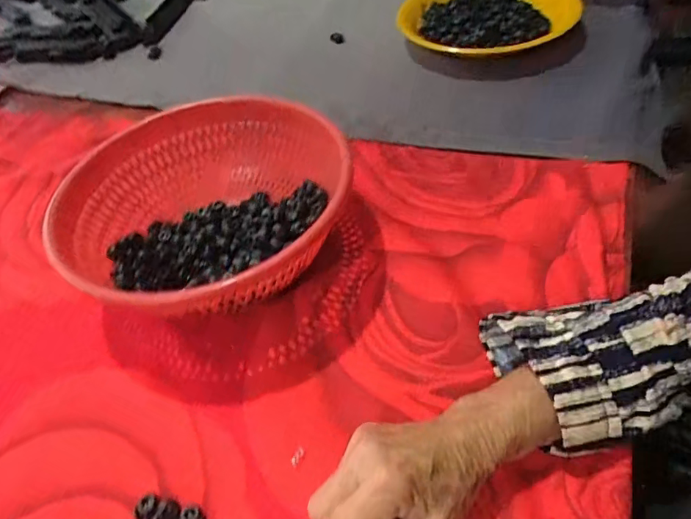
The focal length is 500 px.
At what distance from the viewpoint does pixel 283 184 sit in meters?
0.534

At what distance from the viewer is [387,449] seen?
29.0cm

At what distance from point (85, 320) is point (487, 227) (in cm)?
38.6

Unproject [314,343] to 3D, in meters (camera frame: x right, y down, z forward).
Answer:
(-0.026, 0.070, 0.420)

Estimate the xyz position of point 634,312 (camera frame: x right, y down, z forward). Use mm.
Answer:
(194, 36, 337)

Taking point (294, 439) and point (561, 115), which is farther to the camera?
point (561, 115)

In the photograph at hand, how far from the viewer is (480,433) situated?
306 millimetres

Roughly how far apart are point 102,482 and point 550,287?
0.382m

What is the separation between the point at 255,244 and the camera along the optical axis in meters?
0.443

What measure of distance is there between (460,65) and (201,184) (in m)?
0.386

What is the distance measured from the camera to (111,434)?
38.7cm

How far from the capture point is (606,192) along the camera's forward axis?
0.515 metres

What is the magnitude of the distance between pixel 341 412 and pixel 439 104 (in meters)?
0.500

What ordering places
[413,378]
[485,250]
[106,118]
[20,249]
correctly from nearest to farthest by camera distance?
[413,378]
[485,250]
[20,249]
[106,118]

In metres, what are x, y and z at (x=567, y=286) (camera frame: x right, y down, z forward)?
(0.188, 0.023, 0.425)

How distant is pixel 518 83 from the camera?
637mm

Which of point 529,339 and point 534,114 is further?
point 534,114

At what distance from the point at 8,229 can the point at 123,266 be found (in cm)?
19.3

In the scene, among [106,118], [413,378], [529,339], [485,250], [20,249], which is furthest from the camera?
[106,118]

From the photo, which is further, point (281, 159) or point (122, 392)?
point (281, 159)

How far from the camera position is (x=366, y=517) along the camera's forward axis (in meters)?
0.274

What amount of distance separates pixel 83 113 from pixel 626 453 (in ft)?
2.366

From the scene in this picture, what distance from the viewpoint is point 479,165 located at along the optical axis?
0.536 meters
